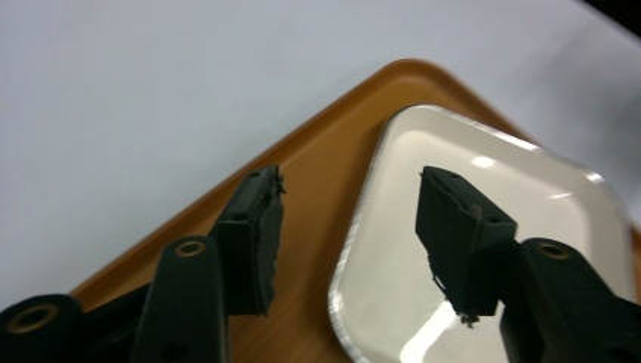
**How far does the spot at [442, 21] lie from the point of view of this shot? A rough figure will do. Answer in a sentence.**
Relative to the camera, the spot at [442, 21] sits at a depth of 28 centimetres.

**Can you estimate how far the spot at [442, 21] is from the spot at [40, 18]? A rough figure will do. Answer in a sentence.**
A string stretched from the spot at [40, 18] to the spot at [442, 21] would measure 29 centimetres.

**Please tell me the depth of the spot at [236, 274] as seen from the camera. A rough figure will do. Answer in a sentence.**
Measured from the camera, the spot at [236, 274] is 8 centimetres away.

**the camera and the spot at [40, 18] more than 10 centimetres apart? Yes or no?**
yes

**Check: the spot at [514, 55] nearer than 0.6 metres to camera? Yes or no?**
yes

